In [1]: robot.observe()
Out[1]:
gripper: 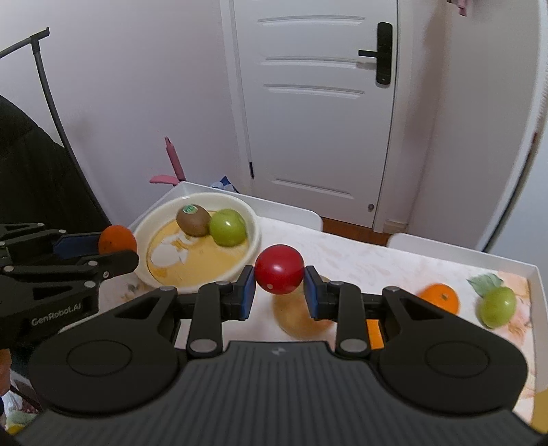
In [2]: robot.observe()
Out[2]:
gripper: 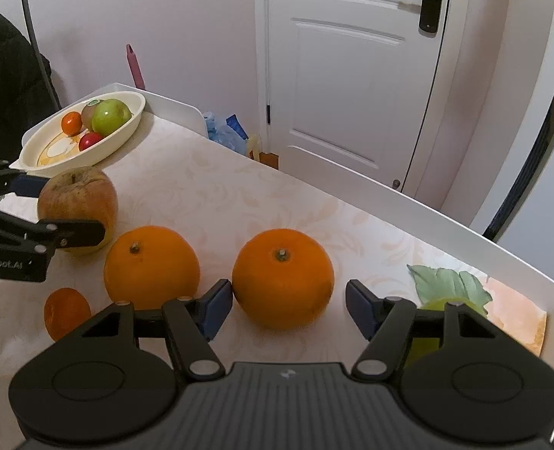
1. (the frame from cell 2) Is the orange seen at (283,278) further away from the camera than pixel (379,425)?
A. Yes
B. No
A. Yes
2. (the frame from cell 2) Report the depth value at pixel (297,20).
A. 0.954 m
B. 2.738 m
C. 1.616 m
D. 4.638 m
A. 0.954 m
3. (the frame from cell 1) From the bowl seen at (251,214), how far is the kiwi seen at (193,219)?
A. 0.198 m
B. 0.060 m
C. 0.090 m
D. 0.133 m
C. 0.090 m
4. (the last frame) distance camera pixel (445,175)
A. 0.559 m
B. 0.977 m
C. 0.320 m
B. 0.977 m
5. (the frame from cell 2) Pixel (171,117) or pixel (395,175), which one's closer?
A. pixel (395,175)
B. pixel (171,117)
B. pixel (171,117)
